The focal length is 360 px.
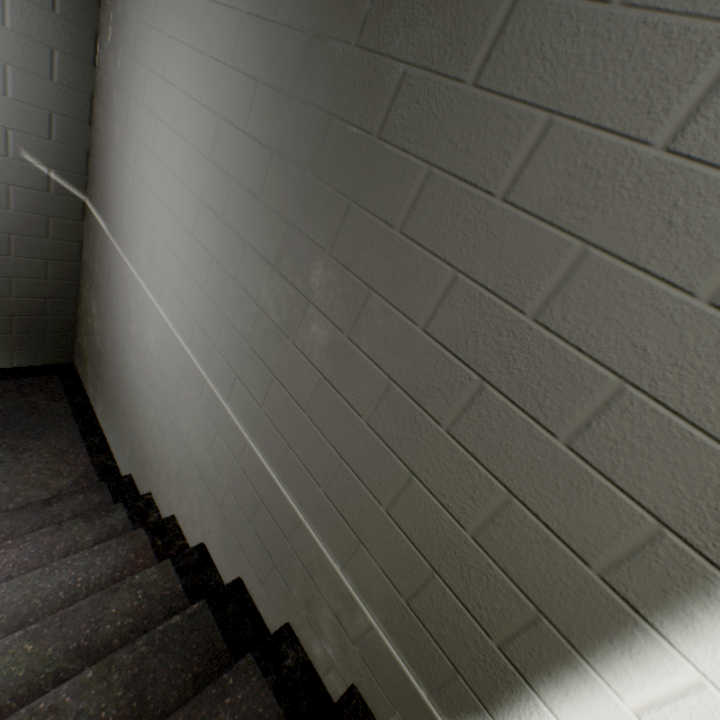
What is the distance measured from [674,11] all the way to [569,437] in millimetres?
722

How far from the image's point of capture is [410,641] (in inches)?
40.8

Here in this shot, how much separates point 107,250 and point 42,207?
1.92 ft

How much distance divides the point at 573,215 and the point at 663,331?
26 centimetres

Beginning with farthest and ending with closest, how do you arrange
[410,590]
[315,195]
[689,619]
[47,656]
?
[47,656], [315,195], [410,590], [689,619]

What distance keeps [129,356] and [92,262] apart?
2.95ft

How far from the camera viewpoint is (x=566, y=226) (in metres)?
0.69

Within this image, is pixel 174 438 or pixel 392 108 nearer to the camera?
pixel 392 108

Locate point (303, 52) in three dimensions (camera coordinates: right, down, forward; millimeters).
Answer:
(-172, -930, 1088)

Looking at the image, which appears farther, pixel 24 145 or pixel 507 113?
pixel 24 145

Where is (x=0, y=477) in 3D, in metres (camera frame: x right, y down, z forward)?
(-2.31, 0.76, 2.32)

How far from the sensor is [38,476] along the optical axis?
242cm

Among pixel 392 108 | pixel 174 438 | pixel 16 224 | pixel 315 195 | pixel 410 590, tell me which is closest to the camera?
pixel 392 108

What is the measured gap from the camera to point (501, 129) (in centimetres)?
75

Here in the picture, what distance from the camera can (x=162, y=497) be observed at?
2.19 m

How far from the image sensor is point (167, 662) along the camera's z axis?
4.30ft

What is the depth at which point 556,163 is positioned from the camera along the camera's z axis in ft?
2.26

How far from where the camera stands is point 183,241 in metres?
1.70

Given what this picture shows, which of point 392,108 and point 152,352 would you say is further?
point 152,352

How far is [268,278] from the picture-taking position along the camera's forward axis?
1.30m

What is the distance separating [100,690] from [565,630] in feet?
4.77

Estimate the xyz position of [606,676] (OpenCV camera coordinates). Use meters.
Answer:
(0.49, 0.63, 0.72)

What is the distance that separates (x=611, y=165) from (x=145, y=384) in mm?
2389
